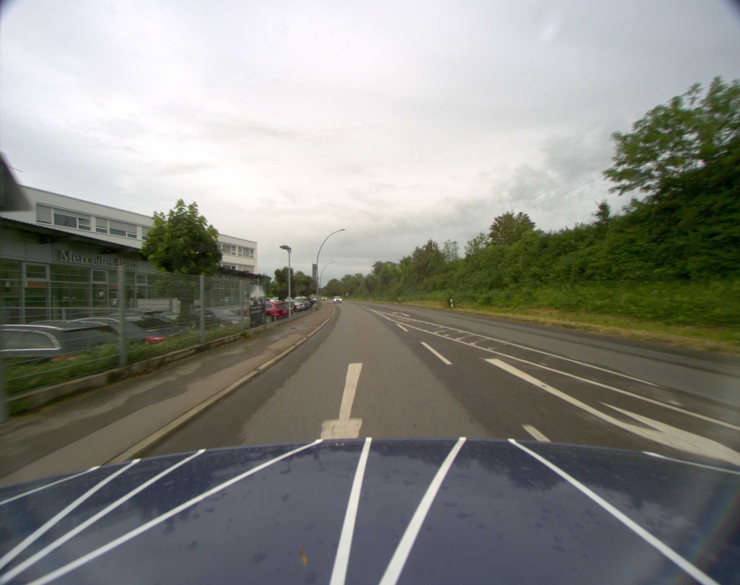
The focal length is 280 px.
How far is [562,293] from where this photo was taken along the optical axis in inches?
611

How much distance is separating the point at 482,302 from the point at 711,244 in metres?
13.8

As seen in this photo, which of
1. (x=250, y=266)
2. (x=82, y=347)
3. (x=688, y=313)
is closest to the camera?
(x=82, y=347)

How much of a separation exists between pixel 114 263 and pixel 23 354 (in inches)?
785

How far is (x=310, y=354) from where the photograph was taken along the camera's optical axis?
27.0ft

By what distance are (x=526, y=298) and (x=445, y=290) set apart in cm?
1521

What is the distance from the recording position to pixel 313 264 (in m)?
62.1

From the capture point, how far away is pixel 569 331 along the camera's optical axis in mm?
11400

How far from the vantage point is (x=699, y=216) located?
32.6ft

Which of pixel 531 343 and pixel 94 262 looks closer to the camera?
pixel 531 343

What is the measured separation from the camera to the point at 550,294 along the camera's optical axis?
16036 mm

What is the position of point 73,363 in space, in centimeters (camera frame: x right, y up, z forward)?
(-479, -114, 445)

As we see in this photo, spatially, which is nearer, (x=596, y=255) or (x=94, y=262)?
(x=596, y=255)

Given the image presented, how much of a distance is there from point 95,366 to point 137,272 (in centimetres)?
2051

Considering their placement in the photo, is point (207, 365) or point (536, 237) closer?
point (207, 365)

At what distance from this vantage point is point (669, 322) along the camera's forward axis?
9.27 metres

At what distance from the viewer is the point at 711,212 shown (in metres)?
9.66

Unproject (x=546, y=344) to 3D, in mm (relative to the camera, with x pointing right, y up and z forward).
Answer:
(5744, -1682, 8979)

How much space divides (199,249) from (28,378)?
688 centimetres

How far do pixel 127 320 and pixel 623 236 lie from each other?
63.6 feet

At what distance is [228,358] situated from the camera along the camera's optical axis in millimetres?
7432

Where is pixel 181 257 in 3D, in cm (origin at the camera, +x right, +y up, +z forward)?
(-648, 118, 960)

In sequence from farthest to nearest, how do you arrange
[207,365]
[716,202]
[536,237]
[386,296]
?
[386,296] > [536,237] > [716,202] > [207,365]
